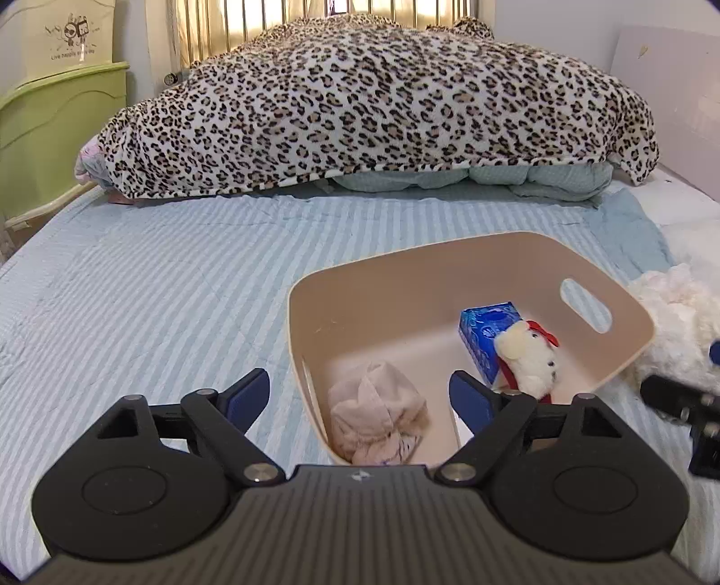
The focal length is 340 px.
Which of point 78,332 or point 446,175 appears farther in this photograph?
point 446,175

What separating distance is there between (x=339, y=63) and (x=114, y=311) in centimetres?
60.1

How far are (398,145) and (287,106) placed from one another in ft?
0.767

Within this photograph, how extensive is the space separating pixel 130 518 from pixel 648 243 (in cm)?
77.1

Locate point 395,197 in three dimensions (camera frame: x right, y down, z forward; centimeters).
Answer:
(7.1, -19.8, 67.7)

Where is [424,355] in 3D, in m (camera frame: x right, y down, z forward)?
(0.068, 0.066, 0.354)

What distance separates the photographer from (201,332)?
1.244 ft

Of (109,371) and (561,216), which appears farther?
(561,216)

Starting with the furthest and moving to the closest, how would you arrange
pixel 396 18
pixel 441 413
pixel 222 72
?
pixel 396 18 → pixel 222 72 → pixel 441 413

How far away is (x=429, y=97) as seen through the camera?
55.0 centimetres

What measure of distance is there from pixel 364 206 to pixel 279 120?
247 mm

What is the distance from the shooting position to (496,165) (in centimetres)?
61.2

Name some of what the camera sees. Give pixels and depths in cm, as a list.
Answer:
- teal quilt [473,179]: 73.1 cm
- bed [134,293]: 44.0 cm

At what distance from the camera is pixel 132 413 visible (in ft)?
0.251

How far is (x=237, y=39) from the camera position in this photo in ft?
4.718

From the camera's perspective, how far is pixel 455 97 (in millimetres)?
544

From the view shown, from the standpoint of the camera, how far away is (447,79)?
1.760 feet

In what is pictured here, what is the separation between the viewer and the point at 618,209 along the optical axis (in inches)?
22.73
